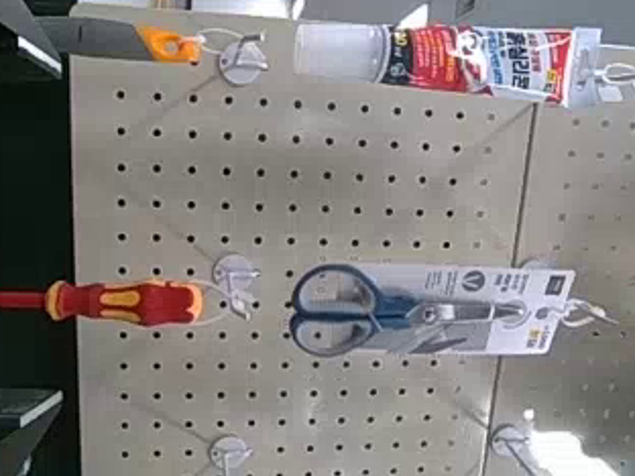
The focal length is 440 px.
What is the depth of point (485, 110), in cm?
38.8
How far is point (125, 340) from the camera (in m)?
0.388
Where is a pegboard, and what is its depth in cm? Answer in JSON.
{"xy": [298, 171], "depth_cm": 37.9}
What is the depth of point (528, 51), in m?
0.289
